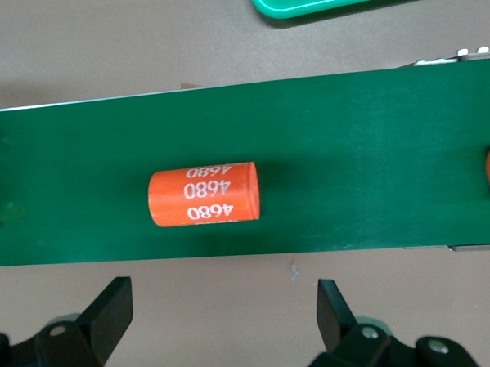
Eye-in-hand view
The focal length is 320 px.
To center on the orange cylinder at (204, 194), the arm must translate left.
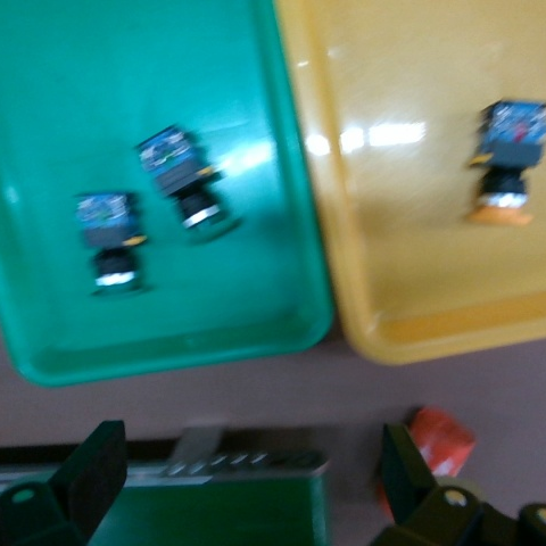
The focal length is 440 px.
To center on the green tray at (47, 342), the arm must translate left.
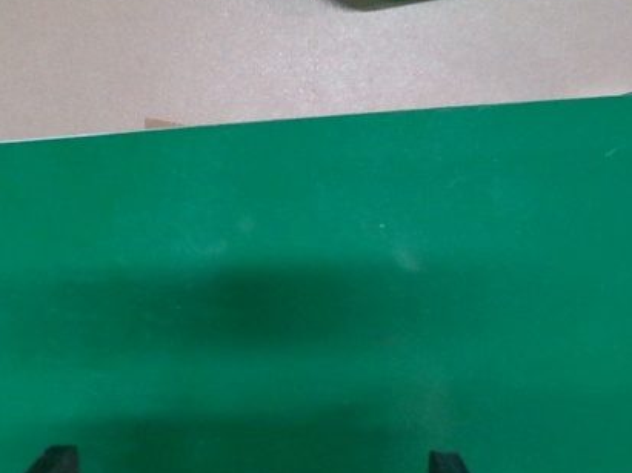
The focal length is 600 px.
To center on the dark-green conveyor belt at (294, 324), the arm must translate right.
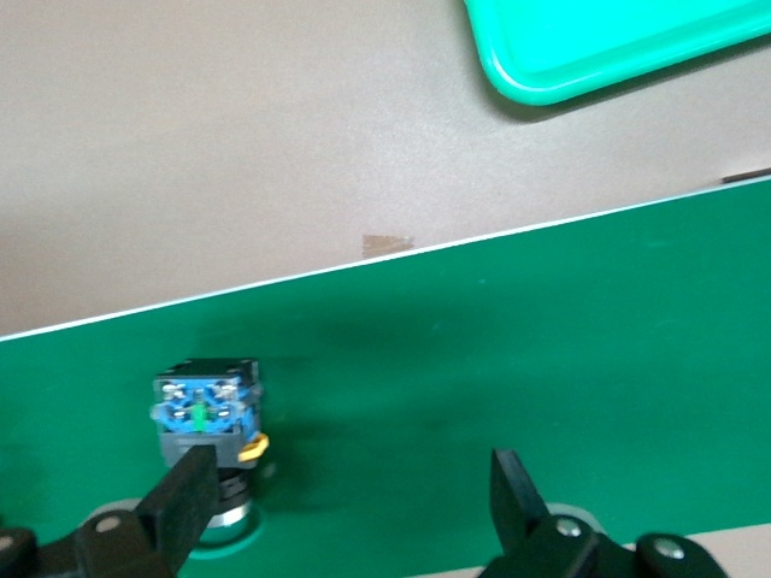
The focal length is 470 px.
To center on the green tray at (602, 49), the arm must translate right.
